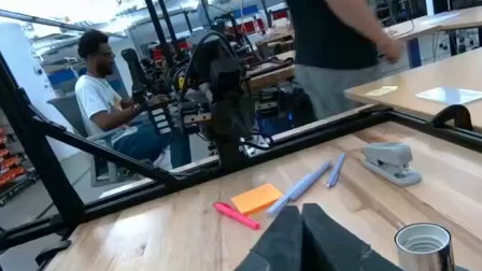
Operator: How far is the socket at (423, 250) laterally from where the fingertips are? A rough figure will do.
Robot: 4 in right
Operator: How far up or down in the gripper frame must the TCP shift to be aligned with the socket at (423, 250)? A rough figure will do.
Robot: 4 in down
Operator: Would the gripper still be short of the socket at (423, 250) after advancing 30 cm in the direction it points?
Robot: no
